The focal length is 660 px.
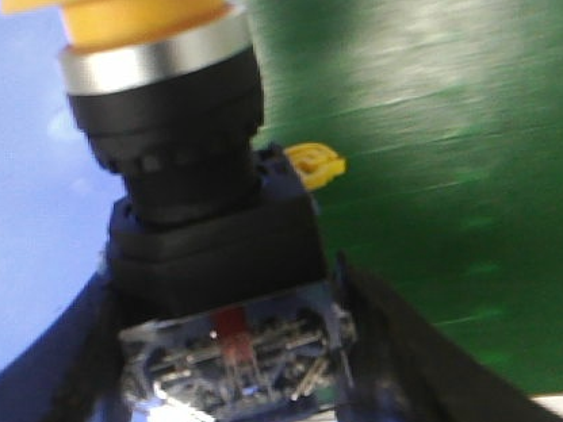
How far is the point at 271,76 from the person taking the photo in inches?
8.01

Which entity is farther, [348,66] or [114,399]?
[348,66]

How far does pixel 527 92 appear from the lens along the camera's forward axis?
200mm

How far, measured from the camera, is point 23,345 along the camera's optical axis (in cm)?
30.9

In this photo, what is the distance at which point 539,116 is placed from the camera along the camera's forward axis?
0.661 feet

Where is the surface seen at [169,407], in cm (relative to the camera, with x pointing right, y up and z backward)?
(-1.9, -3.3, -11.2)

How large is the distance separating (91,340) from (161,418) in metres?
0.027

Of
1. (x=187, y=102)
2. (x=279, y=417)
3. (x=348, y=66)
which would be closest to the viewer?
(x=187, y=102)

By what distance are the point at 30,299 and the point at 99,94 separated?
23.4cm

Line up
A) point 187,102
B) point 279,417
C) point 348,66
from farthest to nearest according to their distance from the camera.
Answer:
point 348,66 → point 279,417 → point 187,102

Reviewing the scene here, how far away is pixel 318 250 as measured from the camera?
0.109 meters

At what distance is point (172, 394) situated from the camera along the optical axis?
11.1 centimetres

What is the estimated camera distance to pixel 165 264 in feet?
0.342

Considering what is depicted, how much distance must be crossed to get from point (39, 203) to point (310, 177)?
190 mm

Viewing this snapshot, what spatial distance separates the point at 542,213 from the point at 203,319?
0.137m

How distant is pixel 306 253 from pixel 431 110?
110 mm

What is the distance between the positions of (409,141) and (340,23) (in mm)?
42

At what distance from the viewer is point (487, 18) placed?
0.194 m

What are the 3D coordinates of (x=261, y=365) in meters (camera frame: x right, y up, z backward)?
(-0.003, -0.025, -0.111)

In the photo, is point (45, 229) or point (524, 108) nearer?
point (524, 108)

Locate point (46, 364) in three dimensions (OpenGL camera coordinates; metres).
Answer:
(-0.031, -0.020, -0.086)

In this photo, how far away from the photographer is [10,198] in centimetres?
29.2

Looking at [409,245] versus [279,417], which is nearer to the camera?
[279,417]
